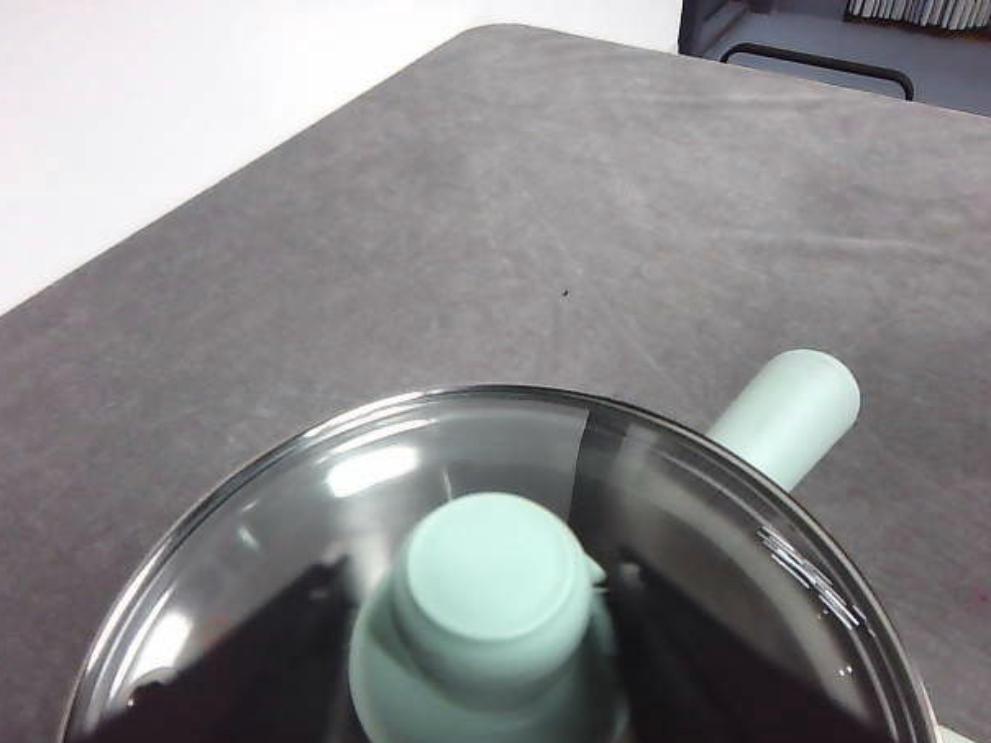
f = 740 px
Query: Check whether the mint-green knob at (491, 589) sits less than 3cm away from the jaw tips.
Result: Yes.
